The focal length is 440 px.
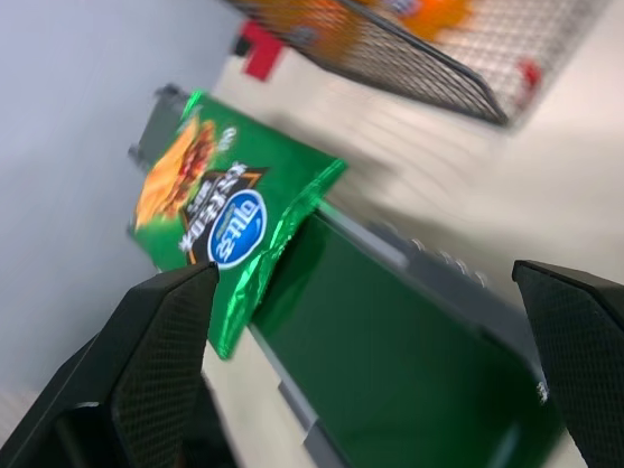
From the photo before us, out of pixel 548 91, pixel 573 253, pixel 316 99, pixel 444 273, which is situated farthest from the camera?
pixel 316 99

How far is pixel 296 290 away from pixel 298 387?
4.8 centimetres

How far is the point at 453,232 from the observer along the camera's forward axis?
0.253 m

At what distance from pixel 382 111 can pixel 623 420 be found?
0.304 meters

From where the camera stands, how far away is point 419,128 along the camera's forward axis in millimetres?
305

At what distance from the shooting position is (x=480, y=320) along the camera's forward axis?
0.144 meters

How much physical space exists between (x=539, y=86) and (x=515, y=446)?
7.67 inches

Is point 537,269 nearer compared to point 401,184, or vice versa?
point 537,269

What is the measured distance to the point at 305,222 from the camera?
0.240m

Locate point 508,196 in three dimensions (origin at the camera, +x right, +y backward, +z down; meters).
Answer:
(0.106, -0.233, -0.020)

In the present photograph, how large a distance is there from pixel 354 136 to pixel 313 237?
6.06 inches

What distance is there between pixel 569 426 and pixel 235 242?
0.201 m

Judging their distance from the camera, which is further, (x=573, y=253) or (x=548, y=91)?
(x=548, y=91)

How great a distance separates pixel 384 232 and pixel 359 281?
0.084ft

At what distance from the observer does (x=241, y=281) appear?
0.799ft

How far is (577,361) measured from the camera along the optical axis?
77 mm

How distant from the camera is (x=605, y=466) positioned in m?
0.070

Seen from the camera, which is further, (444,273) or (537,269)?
(444,273)

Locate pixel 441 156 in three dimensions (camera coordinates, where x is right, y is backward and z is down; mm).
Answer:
(84, -281, -50)

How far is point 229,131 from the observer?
0.313 m

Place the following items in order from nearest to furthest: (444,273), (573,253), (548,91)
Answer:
(444,273), (573,253), (548,91)

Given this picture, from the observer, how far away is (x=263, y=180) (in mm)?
261

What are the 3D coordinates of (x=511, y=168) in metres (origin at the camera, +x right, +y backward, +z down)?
(0.110, -0.237, -0.036)
